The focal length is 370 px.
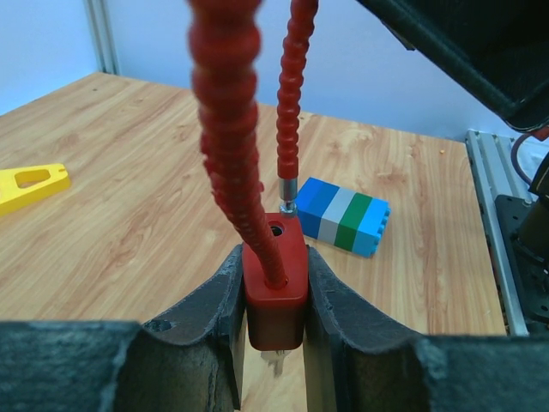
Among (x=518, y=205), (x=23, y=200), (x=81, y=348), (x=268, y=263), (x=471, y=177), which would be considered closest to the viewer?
(x=81, y=348)

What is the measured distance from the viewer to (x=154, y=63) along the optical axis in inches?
29.55

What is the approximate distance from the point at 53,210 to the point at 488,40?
0.440m

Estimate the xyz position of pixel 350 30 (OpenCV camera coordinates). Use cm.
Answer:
(12.5, -28.9, 60.8)

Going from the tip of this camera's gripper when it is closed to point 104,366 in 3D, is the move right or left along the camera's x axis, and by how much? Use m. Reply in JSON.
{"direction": "left", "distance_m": 0.016}

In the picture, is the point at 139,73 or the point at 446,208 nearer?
the point at 446,208

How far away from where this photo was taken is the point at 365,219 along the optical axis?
38.2 centimetres

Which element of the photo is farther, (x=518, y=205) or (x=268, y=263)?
(x=518, y=205)

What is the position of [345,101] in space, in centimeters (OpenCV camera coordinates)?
(12.9, -19.0, 67.6)

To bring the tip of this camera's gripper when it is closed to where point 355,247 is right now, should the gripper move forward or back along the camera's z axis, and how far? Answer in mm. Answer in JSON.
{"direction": "forward", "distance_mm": 233}

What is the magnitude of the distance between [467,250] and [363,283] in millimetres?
138

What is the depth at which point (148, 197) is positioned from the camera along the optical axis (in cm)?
43.6

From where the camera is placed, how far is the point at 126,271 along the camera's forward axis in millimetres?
348

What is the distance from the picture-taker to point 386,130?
0.625 metres

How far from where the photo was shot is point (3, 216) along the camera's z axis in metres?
0.394

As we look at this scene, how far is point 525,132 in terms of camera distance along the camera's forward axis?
8.6 centimetres

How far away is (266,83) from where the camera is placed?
0.694 metres

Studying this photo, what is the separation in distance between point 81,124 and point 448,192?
541 mm

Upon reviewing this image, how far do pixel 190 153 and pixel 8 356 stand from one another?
0.506 meters

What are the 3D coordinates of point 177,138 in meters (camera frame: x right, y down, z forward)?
(-0.144, -0.100, 0.552)

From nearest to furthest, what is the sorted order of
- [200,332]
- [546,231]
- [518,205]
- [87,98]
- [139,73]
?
[200,332] < [546,231] < [518,205] < [87,98] < [139,73]

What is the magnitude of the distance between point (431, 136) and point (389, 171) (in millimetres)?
207

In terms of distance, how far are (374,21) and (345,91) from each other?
12.1cm

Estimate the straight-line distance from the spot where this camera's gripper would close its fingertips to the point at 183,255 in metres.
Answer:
0.240

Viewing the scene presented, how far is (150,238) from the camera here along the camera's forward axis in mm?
384

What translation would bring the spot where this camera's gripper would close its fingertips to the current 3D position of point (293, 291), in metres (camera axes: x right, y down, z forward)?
(0.004, 0.005, -0.046)

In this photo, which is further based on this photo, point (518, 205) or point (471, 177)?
point (471, 177)
